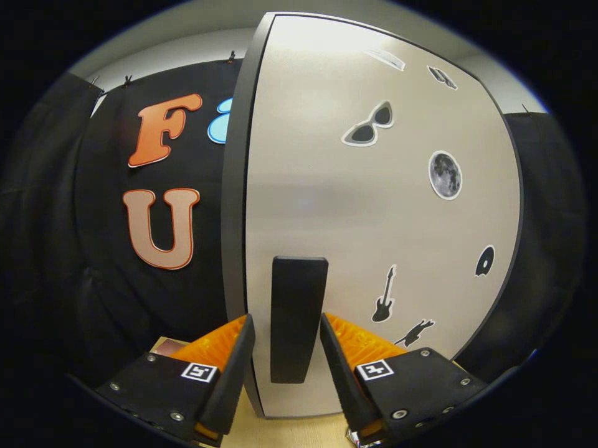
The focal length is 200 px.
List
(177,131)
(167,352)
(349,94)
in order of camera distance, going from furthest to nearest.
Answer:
1. (177,131)
2. (167,352)
3. (349,94)

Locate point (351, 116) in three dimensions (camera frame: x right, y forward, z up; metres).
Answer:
(0.039, 0.125, 0.090)

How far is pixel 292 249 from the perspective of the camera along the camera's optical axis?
139 mm

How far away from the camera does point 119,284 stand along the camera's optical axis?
20.21 inches

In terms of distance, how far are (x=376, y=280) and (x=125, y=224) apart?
0.733 metres

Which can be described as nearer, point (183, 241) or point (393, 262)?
point (393, 262)

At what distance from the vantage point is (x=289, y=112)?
124mm

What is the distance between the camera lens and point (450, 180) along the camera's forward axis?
0.442ft

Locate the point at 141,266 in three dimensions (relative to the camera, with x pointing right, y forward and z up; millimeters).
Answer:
(-529, 525, -158)

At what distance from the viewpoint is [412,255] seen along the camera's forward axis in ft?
0.468

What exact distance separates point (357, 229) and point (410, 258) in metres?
0.054

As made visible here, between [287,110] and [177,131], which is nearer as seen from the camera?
[287,110]

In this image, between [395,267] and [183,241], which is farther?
[183,241]

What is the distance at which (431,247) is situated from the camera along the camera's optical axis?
0.143 metres

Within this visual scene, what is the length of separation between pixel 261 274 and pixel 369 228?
0.086 metres

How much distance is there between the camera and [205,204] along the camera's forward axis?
52.9 cm

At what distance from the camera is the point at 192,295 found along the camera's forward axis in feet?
1.832

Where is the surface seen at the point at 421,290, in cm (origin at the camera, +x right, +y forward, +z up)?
(10.9, 14.8, -6.5)

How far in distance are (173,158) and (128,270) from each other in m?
0.473

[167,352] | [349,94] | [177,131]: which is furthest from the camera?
[177,131]

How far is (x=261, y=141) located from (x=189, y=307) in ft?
2.219

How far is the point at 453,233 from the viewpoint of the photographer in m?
0.141

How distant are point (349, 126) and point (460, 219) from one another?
0.131 metres
